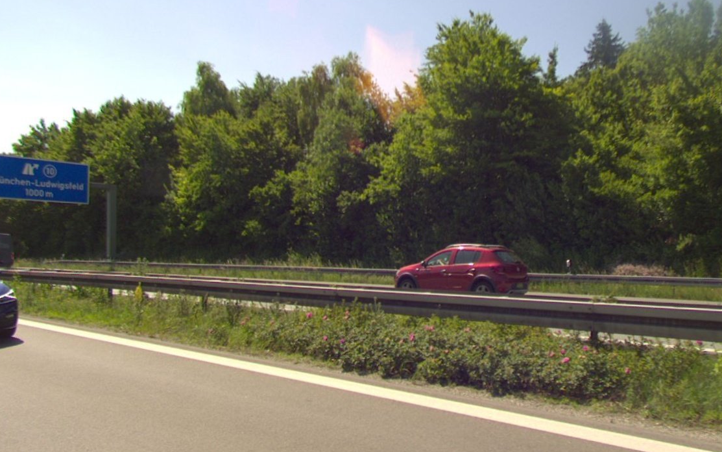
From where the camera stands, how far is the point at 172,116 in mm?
65673

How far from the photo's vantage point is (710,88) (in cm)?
2704

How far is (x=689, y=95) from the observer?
2674 cm

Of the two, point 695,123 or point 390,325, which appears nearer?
point 390,325

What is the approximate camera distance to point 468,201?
112 ft

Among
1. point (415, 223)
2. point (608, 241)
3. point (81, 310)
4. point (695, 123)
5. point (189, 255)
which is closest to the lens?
point (81, 310)

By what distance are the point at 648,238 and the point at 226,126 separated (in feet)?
123

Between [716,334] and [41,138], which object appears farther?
[41,138]

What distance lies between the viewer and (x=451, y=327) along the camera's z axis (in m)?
8.19

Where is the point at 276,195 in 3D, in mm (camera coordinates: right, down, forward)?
(-5925, -2095, 46109)

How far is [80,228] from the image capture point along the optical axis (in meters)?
67.2

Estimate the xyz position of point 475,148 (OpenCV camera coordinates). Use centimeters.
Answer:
(593, -390, 3327)

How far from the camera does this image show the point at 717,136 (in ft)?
84.2

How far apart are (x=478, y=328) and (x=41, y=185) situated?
175ft

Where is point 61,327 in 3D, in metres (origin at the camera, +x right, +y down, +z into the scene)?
(-5.58, 1.85, 12.41)

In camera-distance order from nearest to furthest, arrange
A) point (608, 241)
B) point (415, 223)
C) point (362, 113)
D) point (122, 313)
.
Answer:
point (122, 313) → point (608, 241) → point (415, 223) → point (362, 113)

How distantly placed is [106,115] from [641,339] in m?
67.3

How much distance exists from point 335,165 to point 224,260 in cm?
1389

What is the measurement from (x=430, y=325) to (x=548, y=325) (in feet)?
5.50

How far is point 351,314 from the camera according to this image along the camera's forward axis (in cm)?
926

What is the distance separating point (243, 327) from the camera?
1131cm

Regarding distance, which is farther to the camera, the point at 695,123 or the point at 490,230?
the point at 490,230

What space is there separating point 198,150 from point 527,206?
108 feet
